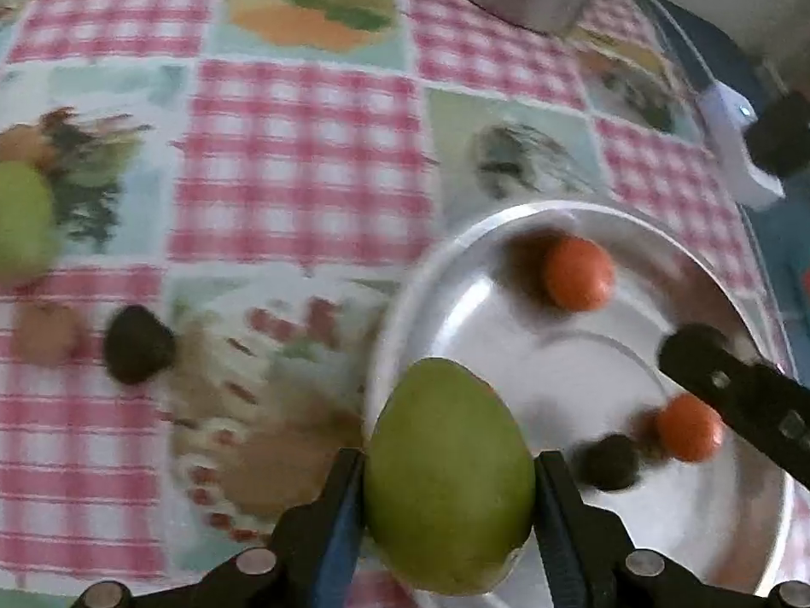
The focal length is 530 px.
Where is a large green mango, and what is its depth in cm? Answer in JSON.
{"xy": [448, 484], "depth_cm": 9.8}
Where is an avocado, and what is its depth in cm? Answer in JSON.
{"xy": [138, 345], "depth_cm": 16.0}
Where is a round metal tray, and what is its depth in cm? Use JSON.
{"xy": [614, 322], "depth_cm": 26.4}
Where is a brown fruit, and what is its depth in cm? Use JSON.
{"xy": [47, 332], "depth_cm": 14.8}
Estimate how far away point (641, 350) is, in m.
0.265
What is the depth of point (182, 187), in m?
0.205
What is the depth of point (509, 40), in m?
0.326
